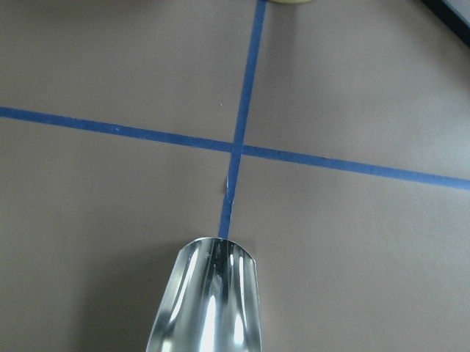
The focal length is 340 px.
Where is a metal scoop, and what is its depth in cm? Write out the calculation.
Location: (192, 315)
Opposite edges: (164, 294), (258, 294)
Size in pixels = 258 - 164 = 94 px
True size ≈ 8.6 cm
Distance = focal length · true size / size in pixels = 340 · 8.6 / 94 = 31.1 cm
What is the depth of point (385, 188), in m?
0.341
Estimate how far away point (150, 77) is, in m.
0.337
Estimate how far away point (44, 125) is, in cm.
32.9
